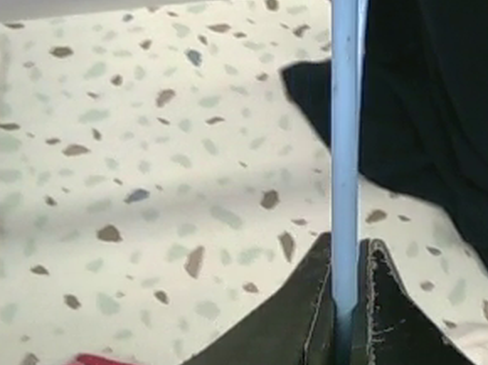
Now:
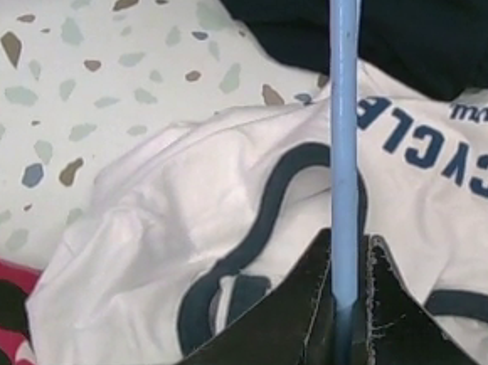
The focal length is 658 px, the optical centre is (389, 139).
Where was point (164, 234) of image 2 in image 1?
out of view
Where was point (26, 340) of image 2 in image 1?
out of view
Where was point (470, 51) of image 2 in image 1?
out of view
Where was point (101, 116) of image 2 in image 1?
hidden
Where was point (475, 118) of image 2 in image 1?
out of view
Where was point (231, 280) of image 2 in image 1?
out of view
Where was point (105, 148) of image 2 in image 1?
hidden
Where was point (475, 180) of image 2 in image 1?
out of view
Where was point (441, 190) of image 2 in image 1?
out of view
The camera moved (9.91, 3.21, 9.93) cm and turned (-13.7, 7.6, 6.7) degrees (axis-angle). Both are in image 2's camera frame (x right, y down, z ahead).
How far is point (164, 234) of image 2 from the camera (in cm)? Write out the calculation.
Same point in image 1: out of view, so can't triangulate
Depth ≈ 34.1 cm
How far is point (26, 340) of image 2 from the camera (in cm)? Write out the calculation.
Same point in image 1: out of view, so can't triangulate
Depth ≈ 33.1 cm
